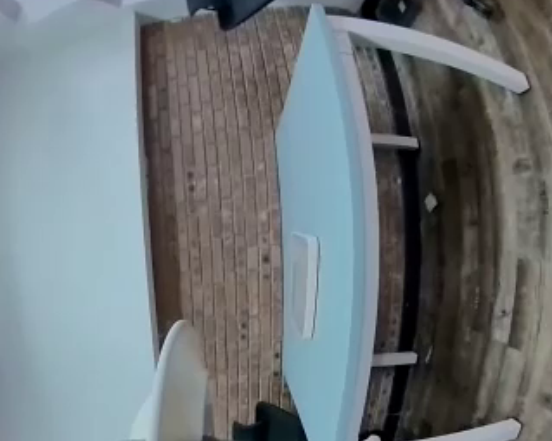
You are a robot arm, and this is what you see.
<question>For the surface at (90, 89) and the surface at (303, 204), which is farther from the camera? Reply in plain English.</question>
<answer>Farther: the surface at (90, 89)</answer>
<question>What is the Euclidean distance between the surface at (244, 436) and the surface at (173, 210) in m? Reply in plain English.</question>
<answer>About 1.20 m, straight-line.</answer>
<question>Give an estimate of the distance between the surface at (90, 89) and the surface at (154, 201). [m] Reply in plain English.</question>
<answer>About 0.74 m.</answer>
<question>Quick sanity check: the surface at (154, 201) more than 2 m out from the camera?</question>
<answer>No</answer>
